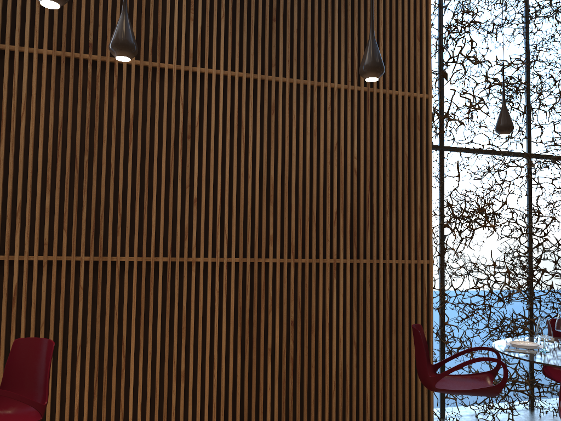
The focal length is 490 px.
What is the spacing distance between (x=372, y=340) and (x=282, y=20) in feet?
11.7

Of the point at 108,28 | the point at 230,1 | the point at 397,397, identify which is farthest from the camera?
the point at 397,397

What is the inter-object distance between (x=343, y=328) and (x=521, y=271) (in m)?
2.82

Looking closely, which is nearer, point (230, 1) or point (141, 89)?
point (141, 89)

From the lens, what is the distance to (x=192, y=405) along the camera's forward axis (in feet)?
15.6

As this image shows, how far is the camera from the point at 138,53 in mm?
4801

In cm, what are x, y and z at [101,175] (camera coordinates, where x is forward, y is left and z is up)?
(464, 171, 46)

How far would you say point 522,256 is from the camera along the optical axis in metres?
6.02

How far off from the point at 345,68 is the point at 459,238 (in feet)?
8.51

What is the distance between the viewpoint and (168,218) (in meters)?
4.79

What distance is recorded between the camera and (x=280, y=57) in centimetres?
516

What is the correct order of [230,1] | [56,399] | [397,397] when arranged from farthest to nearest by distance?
[397,397]
[230,1]
[56,399]

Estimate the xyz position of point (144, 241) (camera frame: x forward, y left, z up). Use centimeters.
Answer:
(467, 130, -17)

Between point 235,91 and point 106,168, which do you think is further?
point 235,91

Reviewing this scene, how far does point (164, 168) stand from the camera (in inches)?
187

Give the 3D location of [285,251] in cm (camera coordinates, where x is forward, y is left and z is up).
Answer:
(505, -5, -29)

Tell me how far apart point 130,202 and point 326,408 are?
291 centimetres

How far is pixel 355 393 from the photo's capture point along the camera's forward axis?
5178 millimetres

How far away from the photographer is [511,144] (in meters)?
6.50

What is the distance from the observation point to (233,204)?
16.2 feet

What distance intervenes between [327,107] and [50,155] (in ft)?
9.30

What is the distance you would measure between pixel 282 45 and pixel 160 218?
7.46 ft

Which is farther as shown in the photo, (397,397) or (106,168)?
(397,397)
